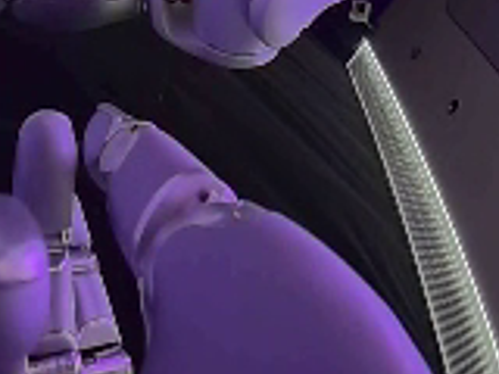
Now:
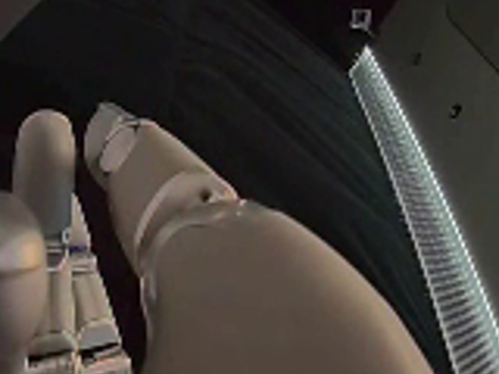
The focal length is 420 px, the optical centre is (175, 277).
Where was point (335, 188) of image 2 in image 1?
[330, 180]
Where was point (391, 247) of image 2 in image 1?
[385, 242]
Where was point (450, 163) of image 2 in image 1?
[446, 160]
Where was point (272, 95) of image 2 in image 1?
[270, 84]
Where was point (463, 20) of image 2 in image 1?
[463, 17]
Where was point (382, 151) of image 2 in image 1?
[378, 145]
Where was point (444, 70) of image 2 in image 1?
[443, 66]
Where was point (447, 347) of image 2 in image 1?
[440, 347]
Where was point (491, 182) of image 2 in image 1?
[487, 180]
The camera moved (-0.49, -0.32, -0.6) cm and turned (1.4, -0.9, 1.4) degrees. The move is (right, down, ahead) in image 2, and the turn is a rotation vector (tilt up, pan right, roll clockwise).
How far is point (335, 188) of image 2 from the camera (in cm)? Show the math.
Same point in image 1: (330, 180)
Lens distortion: too large to triangulate
Depth by eye: about 160.3 cm
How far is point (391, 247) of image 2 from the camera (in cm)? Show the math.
Same point in image 1: (385, 242)
Lens distortion: too large to triangulate
Depth by eye: about 160.4 cm
